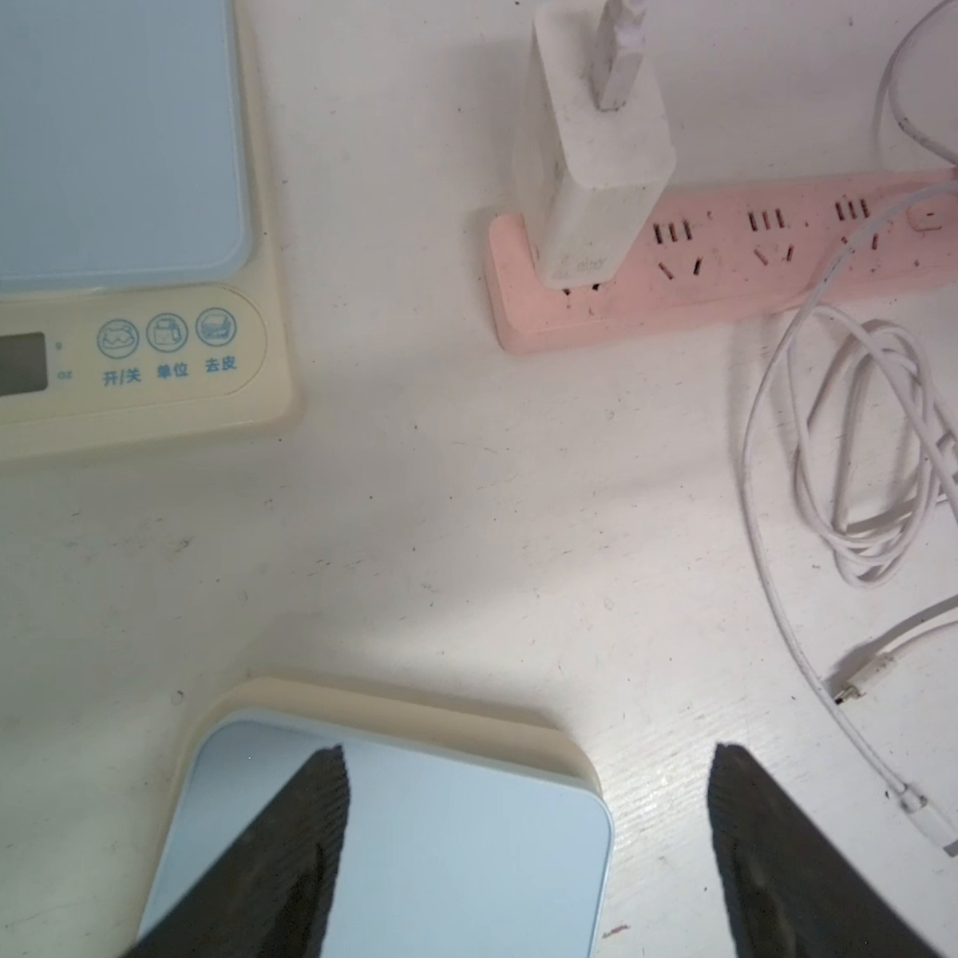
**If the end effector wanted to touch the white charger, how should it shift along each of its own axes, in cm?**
1.6 cm to the right, then 9.3 cm up, then 10.2 cm forward

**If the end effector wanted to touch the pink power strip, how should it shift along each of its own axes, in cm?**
7.8 cm to the right, then 6.5 cm up, then 16.4 cm forward

